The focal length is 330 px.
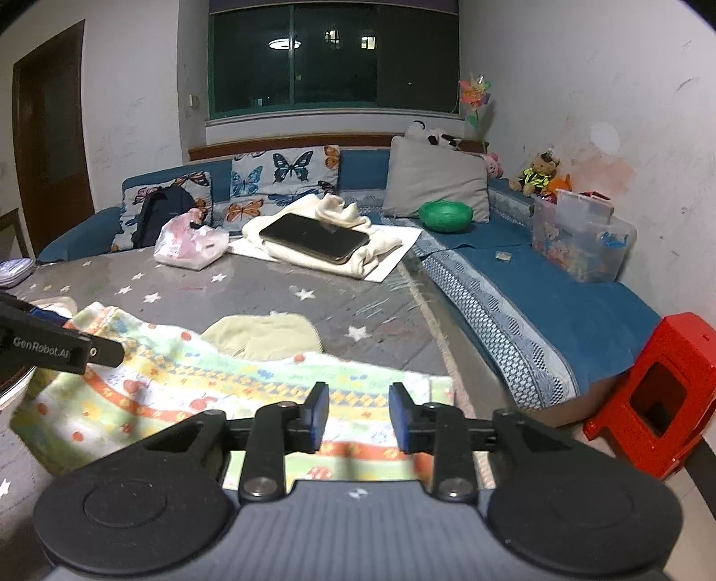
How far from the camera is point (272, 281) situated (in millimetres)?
416

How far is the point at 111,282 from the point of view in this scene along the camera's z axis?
426 mm

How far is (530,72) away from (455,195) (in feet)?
3.060

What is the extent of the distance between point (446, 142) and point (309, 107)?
1150 millimetres

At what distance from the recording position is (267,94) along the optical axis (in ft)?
6.994

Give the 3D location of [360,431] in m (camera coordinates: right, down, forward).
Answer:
(0.001, 0.076, 0.197)

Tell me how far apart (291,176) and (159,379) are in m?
1.628

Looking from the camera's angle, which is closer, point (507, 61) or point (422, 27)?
point (507, 61)

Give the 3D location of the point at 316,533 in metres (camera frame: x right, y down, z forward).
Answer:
(-0.007, 0.036, 0.044)

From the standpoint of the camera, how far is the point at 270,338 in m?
0.287

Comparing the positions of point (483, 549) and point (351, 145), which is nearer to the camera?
point (483, 549)

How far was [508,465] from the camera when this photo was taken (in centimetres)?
6.4

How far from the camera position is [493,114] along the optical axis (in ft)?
6.083

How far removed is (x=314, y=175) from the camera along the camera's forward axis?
1669 millimetres

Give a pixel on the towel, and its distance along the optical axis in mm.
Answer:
(188, 385), 221 mm

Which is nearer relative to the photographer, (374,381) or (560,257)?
(374,381)

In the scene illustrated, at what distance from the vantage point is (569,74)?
106.6 centimetres

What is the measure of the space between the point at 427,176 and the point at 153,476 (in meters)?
1.824
